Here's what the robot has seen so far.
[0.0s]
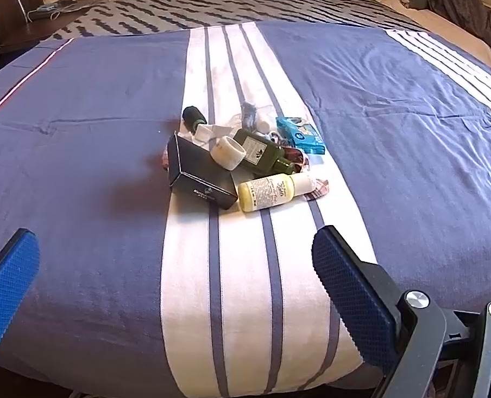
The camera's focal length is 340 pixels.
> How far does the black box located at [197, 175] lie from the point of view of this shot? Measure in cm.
32.2
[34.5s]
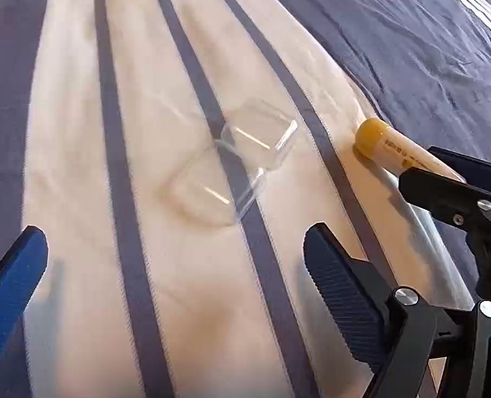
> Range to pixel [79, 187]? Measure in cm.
13.6
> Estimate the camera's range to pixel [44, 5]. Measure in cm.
20.0
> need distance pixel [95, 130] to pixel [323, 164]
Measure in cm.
11.7
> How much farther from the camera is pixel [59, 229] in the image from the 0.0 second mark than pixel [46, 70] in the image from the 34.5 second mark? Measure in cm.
15.2
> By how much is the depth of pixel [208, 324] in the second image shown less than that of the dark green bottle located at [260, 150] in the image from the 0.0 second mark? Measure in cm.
26.3
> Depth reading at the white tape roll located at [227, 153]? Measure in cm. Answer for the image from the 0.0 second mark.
36.3
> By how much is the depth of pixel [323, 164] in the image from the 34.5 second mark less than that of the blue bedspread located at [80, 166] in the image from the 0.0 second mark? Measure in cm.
22.5
